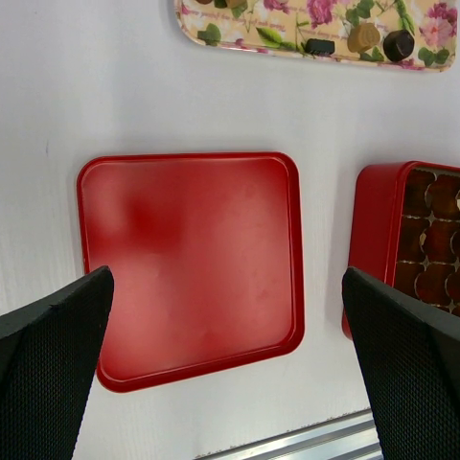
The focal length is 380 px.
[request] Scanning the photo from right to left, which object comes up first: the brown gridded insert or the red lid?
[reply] the brown gridded insert
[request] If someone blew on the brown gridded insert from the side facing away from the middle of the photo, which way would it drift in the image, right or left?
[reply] left
